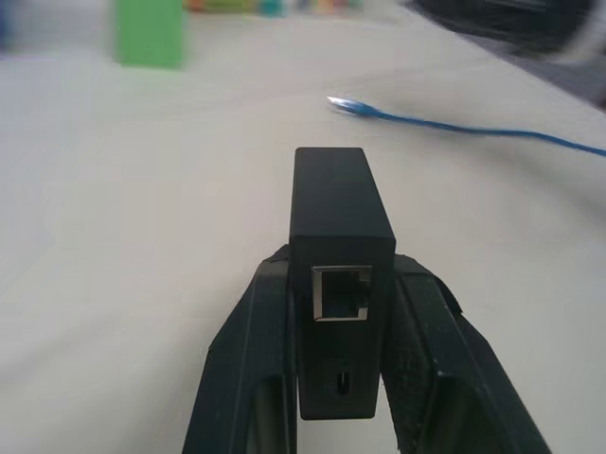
**Question:** Depth of the box at pixel (338, 213) from the viewer? Use cm.
**Answer:** Depth: 7.6 cm.

**Question:** Tell me whether the spot at pixel (449, 329) is closer to the camera than the spot at pixel (362, 93).
**Answer:** Yep

**Question:** What distance separates the spot at pixel (435, 342) from the camera? Use cm.
**Answer:** I'd estimate 6.1 cm.

**Question:** Distance from the spot at pixel (272, 287) to the box at pixel (338, 213)? Use cm.
**Answer:** Just about 2.0 cm.

**Question:** Camera-to-spot at pixel (329, 372) range? Use cm.
**Answer:** Roughly 8.0 cm.

